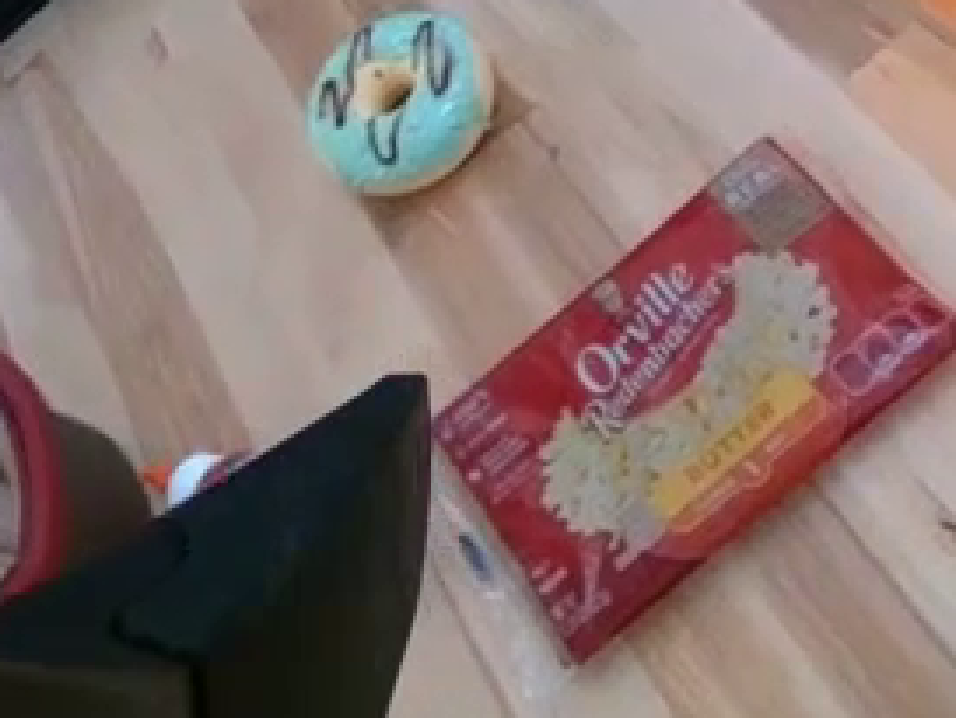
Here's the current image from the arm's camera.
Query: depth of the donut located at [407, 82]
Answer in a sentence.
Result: From the lens, the donut located at [407, 82] is about 476 mm away.
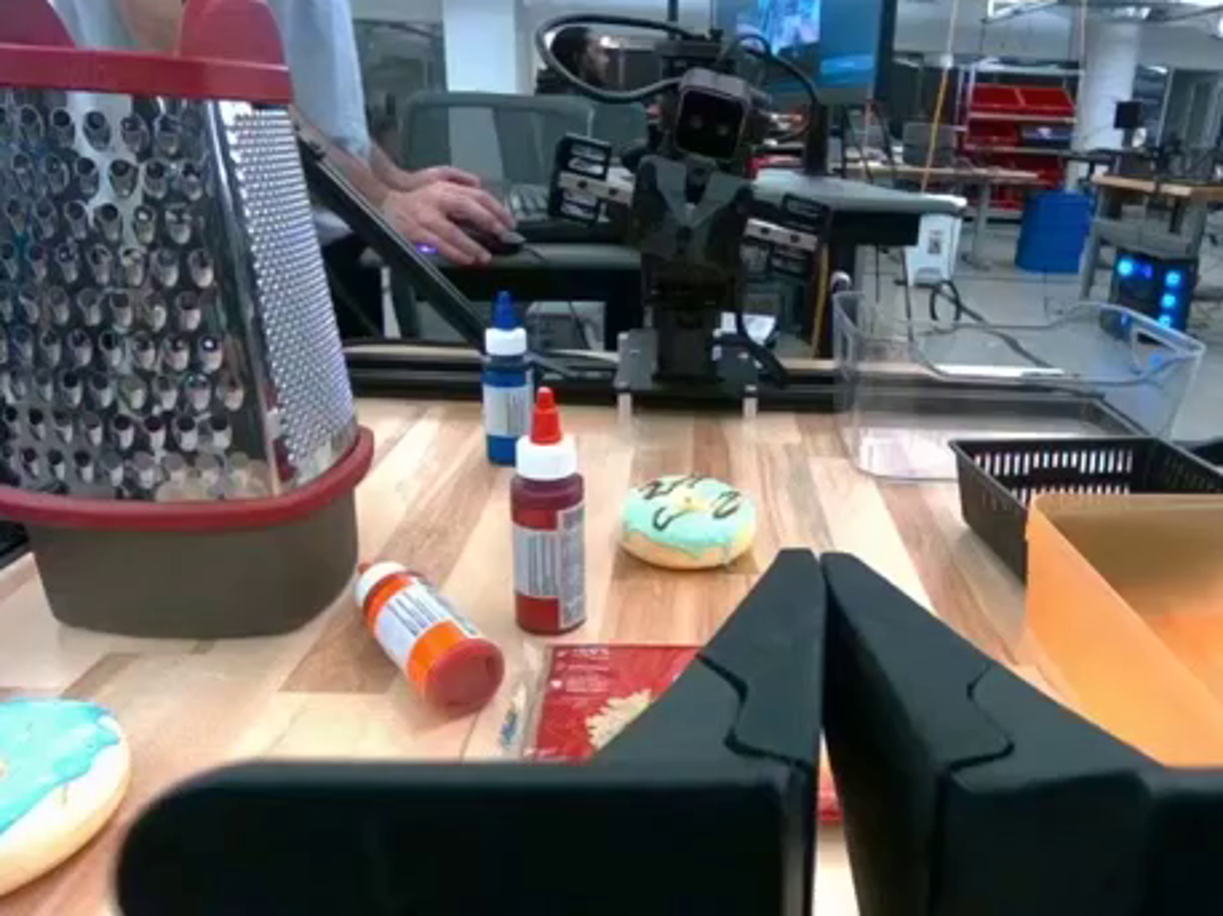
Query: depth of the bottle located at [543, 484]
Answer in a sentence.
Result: From the lens, the bottle located at [543, 484] is about 397 mm away.
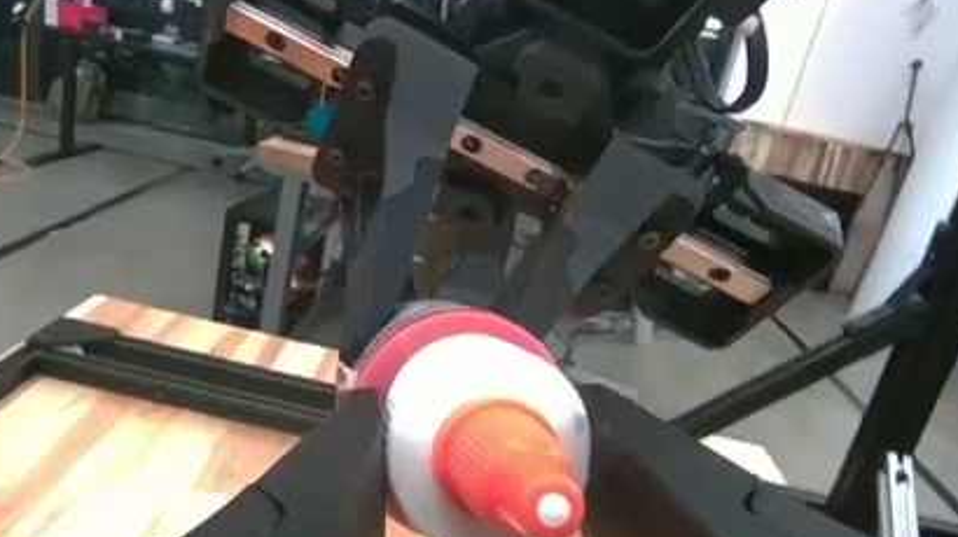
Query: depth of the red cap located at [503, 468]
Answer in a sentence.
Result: From the lens, the red cap located at [503, 468] is about 83 mm away.
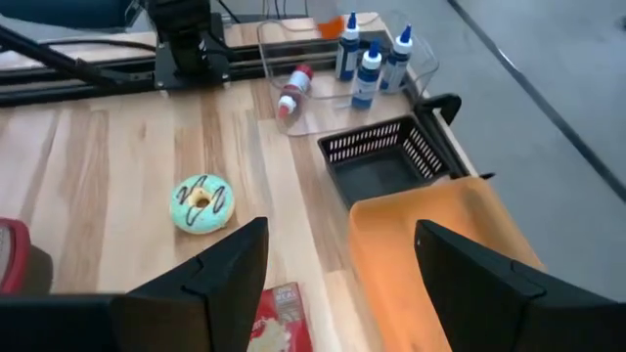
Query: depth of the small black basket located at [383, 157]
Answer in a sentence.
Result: From the lens, the small black basket located at [383, 157] is about 499 mm away.
